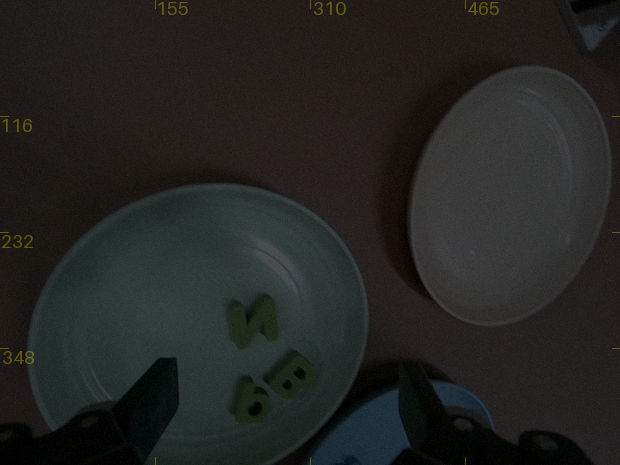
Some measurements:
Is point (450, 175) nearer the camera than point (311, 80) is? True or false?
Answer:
False
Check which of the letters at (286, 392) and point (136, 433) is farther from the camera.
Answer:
letters at (286, 392)
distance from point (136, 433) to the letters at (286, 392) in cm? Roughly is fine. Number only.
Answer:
16
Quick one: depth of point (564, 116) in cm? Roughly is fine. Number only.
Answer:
30
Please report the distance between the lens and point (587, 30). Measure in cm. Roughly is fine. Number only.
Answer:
29
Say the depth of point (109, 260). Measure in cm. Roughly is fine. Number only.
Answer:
21
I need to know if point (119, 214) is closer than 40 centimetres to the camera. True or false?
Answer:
True
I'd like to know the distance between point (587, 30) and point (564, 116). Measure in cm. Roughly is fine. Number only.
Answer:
7
